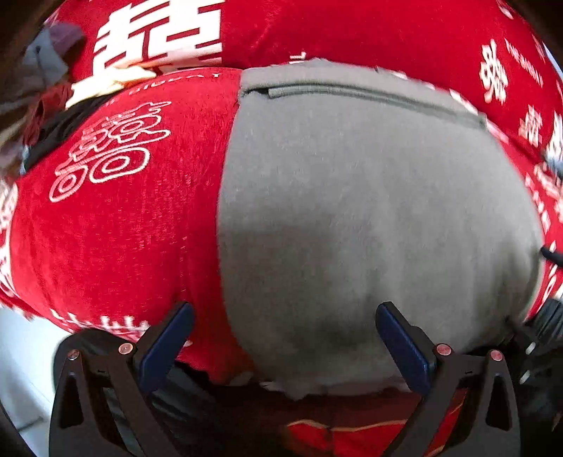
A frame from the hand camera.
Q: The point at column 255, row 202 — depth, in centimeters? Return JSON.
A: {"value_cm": 15.4}
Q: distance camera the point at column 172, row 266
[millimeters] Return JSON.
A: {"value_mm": 142}
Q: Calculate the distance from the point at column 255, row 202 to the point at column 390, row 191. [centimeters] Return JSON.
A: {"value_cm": 10.6}
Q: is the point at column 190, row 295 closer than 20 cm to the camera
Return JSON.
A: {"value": true}
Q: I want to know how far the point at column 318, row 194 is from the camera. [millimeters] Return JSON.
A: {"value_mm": 155}
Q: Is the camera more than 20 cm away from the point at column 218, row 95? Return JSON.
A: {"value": true}
